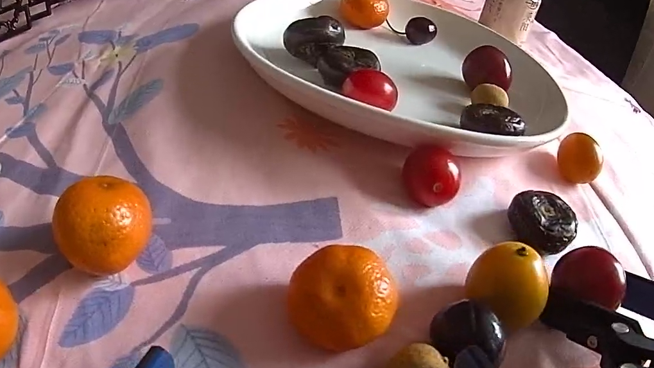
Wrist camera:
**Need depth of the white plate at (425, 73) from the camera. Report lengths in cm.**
28.3 centimetres.

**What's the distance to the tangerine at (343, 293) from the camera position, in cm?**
12.8 centimetres.

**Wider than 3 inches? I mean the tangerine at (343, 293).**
Nope.

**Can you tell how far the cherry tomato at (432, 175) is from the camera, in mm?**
182 millimetres.

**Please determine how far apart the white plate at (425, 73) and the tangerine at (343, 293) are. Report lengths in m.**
0.230 metres.

